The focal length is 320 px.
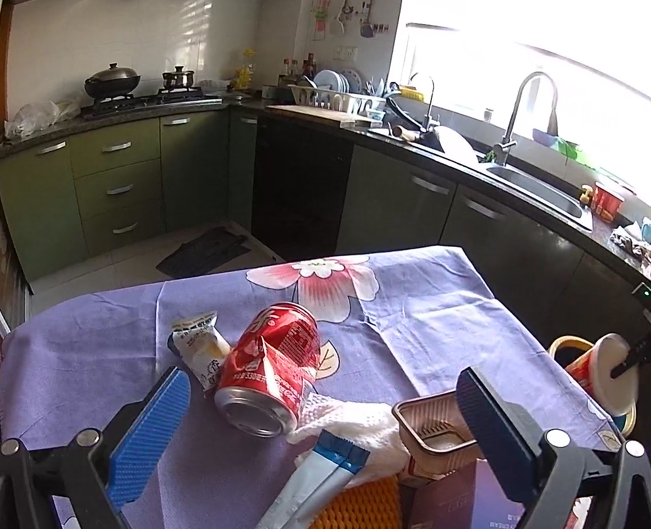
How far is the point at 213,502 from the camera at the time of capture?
0.576 ft

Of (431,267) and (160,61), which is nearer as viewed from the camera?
(431,267)

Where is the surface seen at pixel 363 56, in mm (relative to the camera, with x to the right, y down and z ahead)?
(205, -1131, 1477)

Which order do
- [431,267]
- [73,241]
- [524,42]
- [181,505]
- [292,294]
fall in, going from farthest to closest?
[73,241] → [524,42] → [431,267] → [292,294] → [181,505]

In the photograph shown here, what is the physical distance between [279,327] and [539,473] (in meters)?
0.223

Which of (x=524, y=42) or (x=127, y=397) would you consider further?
(x=524, y=42)

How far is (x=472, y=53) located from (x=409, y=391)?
1558 millimetres

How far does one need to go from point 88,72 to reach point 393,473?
6.949ft

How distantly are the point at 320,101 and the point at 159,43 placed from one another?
1.126 m

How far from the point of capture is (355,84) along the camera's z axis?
1.530 metres

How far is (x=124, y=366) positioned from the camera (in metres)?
0.248

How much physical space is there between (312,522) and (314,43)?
6.982 ft

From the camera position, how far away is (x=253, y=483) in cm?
19.7

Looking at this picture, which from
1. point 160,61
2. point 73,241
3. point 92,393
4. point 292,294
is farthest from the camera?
point 160,61

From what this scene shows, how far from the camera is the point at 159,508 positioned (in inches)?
6.24

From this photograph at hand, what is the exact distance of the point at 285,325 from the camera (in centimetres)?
26.1

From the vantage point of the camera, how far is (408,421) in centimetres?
19.7

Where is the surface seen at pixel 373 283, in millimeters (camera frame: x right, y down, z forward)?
(61, 24, 409)

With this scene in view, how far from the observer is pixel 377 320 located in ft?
1.220

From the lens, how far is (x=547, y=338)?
2.442ft

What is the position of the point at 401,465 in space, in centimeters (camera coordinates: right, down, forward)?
(5.4, 14.0, 19.0)

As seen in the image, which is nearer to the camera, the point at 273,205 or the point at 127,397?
the point at 127,397

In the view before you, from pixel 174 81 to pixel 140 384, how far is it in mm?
1788
